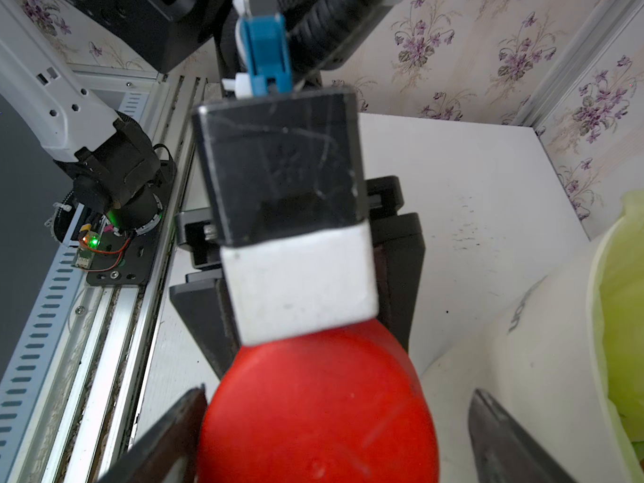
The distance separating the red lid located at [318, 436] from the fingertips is 20 mm.
